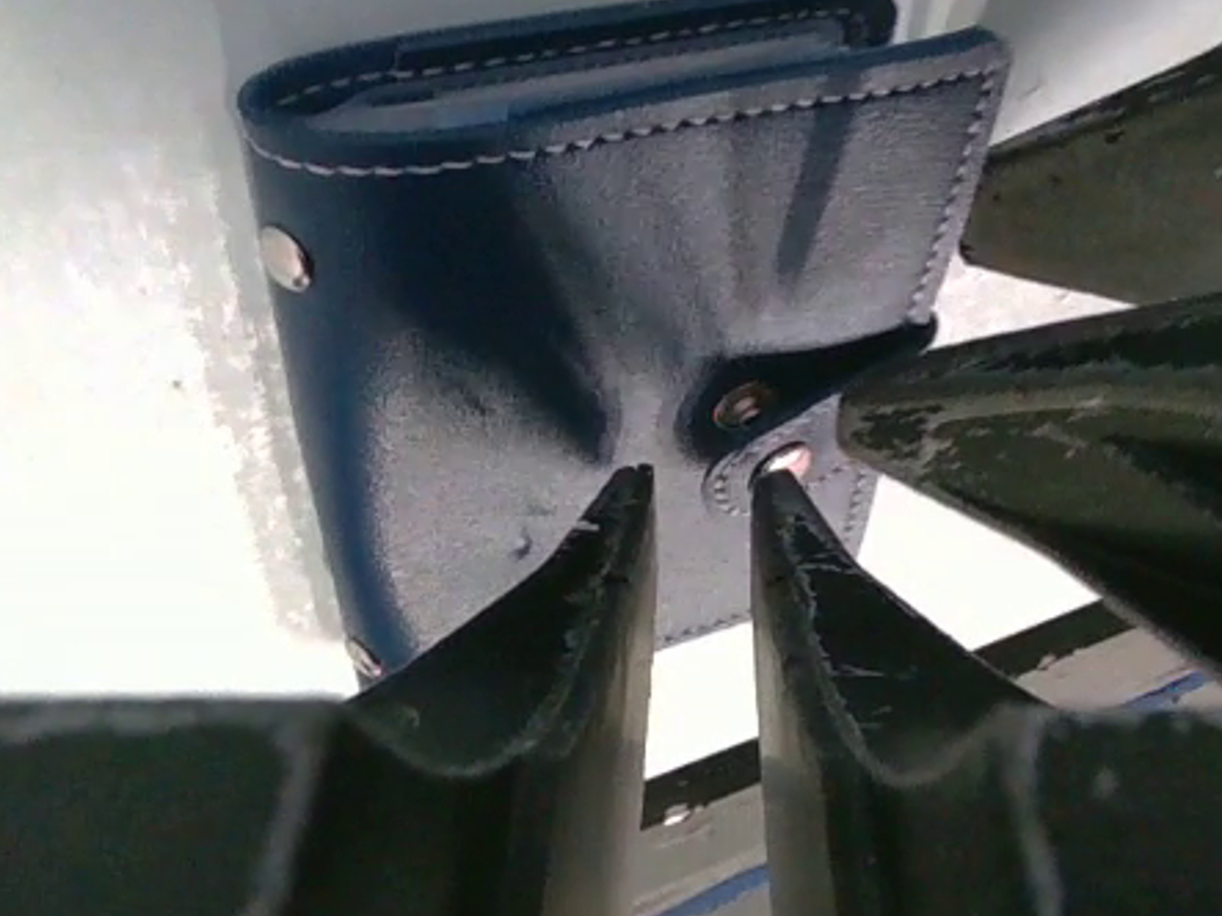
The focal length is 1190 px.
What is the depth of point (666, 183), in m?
0.119
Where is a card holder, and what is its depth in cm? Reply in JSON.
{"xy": [613, 208], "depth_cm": 11.8}
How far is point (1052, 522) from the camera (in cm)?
13.4
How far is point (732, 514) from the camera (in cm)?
16.9
